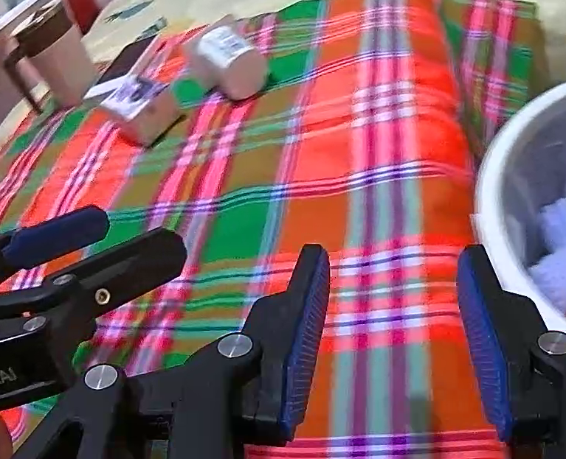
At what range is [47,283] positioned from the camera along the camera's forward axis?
0.126 meters

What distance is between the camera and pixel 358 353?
0.672ft

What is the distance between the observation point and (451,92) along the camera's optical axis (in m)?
0.319

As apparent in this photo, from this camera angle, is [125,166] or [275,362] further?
[125,166]

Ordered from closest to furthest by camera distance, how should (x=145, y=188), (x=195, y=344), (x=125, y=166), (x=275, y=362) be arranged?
(x=275, y=362), (x=195, y=344), (x=145, y=188), (x=125, y=166)

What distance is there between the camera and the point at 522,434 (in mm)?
65

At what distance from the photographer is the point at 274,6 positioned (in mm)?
771

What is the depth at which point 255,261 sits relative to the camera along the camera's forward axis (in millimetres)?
267

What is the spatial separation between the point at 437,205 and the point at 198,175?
18.7cm

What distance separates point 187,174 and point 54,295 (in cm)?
24.0

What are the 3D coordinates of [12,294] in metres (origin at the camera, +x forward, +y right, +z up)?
(0.122, -0.085, -0.023)

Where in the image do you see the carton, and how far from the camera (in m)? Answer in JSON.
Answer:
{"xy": [141, 101], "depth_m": 0.390}

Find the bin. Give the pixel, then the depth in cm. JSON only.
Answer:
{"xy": [484, 189], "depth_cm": 23.6}

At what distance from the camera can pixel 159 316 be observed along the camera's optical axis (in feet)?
0.876

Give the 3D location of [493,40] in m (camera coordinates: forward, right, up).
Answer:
(0.456, 0.243, 0.221)

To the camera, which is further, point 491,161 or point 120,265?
point 491,161

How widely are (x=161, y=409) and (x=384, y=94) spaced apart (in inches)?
11.28

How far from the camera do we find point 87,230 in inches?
8.48

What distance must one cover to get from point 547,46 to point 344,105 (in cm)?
36.2
